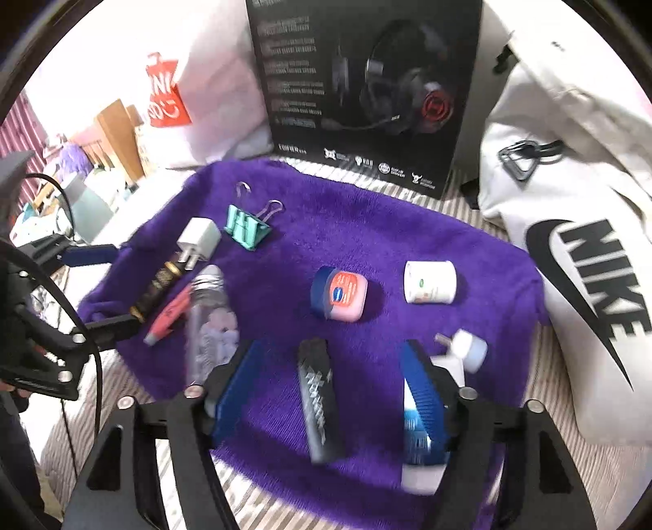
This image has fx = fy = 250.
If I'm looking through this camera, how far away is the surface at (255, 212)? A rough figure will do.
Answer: 229 millimeters.
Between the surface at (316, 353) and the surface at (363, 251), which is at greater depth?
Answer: The surface at (363, 251).
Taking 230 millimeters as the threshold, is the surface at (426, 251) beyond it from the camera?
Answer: No.
